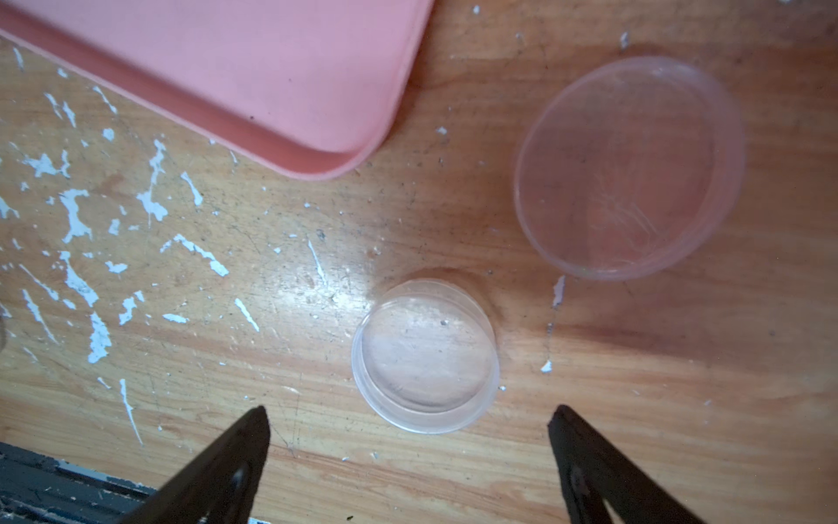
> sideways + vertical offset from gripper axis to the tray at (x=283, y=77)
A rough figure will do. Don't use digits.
Left by five centimetres, up by nine centimetres
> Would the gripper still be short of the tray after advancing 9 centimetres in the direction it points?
No
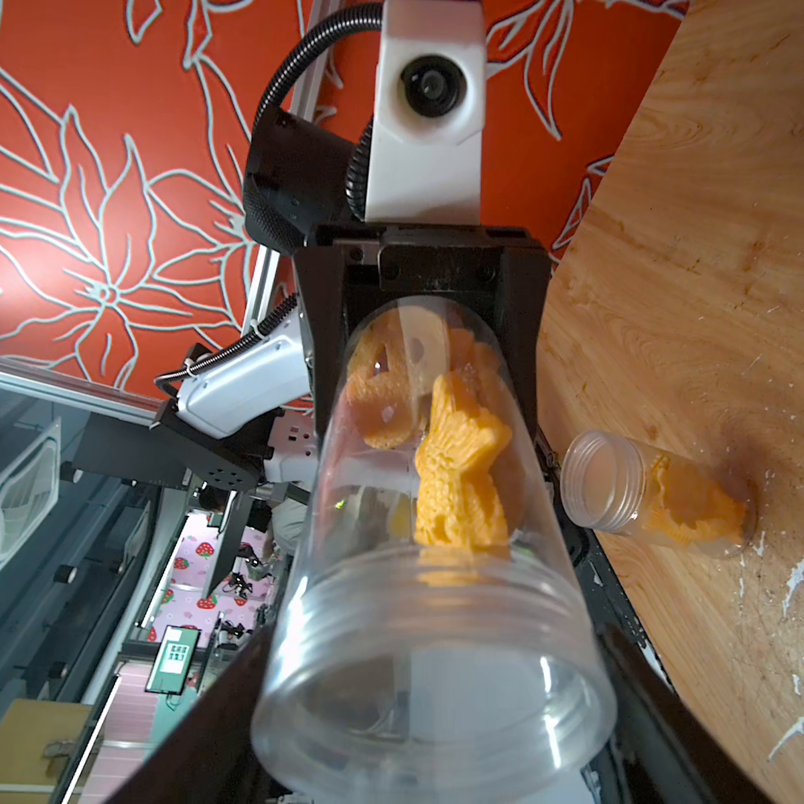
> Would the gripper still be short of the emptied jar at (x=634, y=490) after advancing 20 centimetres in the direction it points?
No
